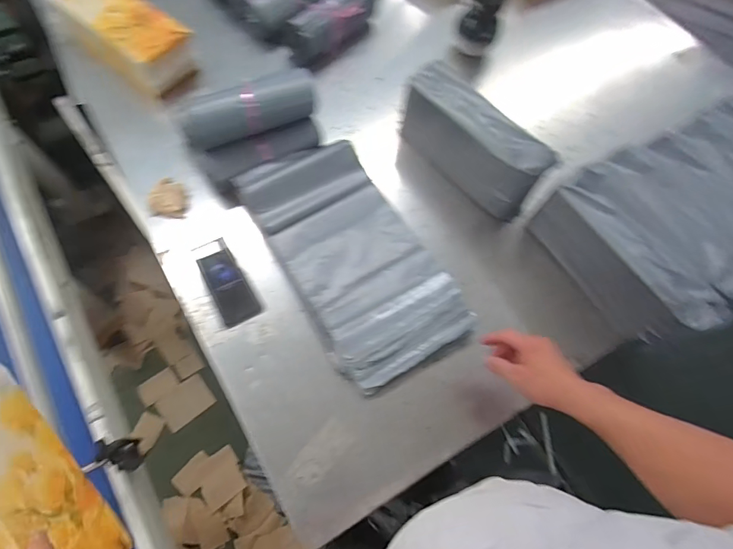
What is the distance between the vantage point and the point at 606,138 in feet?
3.10

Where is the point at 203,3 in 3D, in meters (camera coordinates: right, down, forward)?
(-0.442, -0.731, 1.161)

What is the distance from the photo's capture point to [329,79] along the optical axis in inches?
40.66

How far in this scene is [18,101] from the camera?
1711mm

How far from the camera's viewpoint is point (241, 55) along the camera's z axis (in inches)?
47.24

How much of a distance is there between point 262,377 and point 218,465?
812 millimetres

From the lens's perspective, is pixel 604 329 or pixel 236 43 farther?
pixel 236 43

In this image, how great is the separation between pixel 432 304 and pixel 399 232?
15.0 cm

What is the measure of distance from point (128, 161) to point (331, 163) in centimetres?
43.9

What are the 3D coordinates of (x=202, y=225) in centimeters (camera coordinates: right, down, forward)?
(-32.7, -9.7, 83.8)

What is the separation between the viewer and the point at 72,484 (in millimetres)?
527

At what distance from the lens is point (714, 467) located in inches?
17.26

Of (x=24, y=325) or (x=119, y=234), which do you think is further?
(x=119, y=234)

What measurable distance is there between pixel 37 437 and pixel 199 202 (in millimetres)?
492

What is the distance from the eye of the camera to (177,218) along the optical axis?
2.697ft

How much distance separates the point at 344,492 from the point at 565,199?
0.60 meters

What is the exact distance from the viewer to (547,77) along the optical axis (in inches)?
57.20

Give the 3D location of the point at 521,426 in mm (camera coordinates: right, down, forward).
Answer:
(549, 544, 1544)

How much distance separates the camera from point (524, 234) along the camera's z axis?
0.88 meters

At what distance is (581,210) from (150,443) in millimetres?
1410

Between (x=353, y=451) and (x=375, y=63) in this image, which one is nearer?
(x=353, y=451)

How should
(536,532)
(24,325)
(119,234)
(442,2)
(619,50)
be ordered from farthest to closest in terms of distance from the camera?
(119,234) > (619,50) > (442,2) > (24,325) > (536,532)

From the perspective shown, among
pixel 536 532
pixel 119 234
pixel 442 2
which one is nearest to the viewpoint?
pixel 536 532
